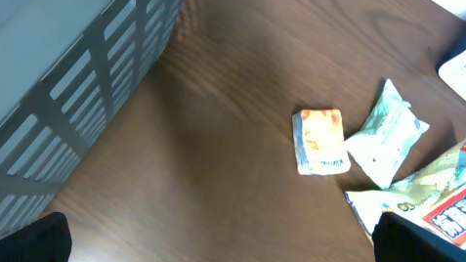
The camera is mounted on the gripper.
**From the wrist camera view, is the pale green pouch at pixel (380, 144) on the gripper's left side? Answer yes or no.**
No.

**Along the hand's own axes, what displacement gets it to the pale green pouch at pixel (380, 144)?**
19.0 centimeters to the right, 11.8 centimeters down, 25.1 centimeters forward.

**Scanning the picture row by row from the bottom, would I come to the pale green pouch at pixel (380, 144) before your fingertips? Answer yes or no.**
No.

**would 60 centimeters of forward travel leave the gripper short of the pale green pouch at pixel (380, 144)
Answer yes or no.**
No.

